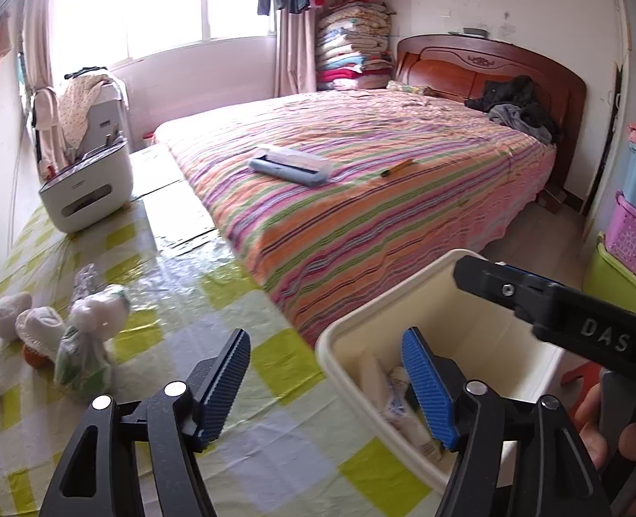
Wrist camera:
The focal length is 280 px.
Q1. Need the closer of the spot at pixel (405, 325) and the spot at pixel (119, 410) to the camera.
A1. spot at pixel (119, 410)

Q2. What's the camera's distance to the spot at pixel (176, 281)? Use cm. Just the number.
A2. 26.9

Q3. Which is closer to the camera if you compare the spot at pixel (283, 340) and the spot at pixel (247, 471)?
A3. spot at pixel (247, 471)

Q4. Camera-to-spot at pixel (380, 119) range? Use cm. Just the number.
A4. 84.2

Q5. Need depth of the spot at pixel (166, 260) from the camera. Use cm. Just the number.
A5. 29.7

